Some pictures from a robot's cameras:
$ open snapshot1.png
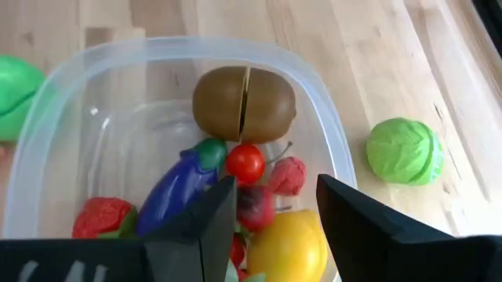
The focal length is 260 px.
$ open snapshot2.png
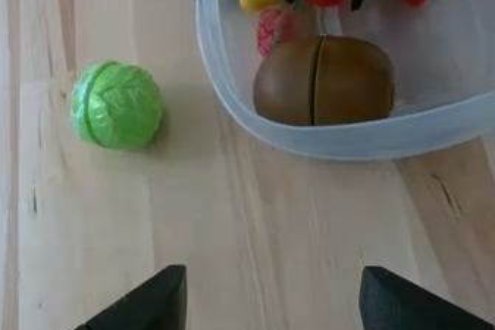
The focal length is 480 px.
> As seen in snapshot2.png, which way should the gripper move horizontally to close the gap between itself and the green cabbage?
left
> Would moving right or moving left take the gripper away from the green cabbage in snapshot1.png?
left
